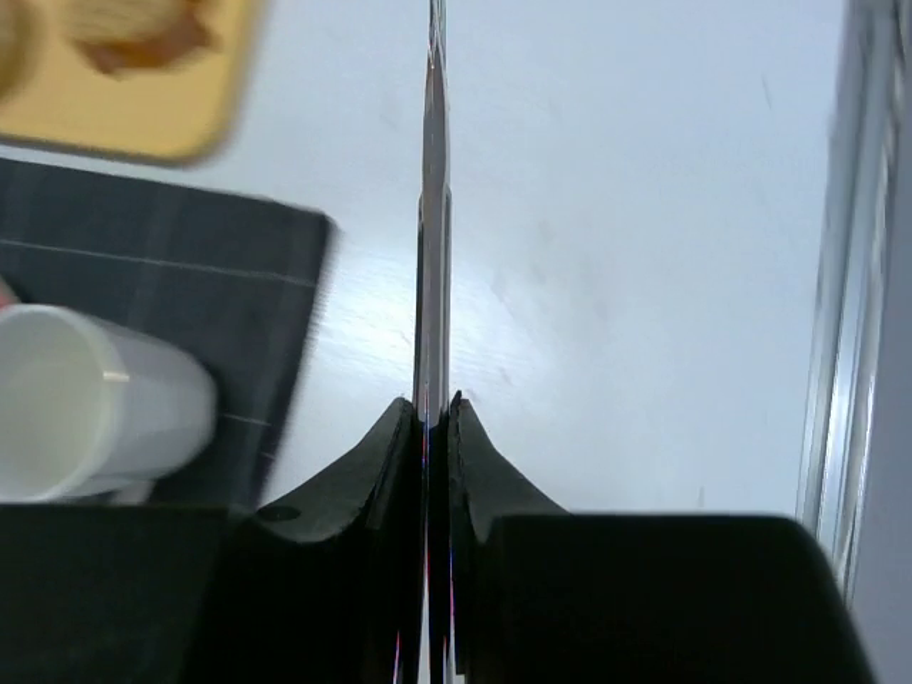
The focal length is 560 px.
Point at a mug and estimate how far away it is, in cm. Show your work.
Position in the image: (121, 438)
Edge pixels: (108, 322), (108, 490)
Apparent span = 490 − 322 = 168 px
True span ≈ 7.4 cm
Distance = focal length × true span ÷ apparent span = 560 × 7.4 ÷ 168 = 24.7 cm
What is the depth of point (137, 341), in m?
0.254
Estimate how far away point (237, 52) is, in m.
0.377
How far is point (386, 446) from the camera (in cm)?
10.8
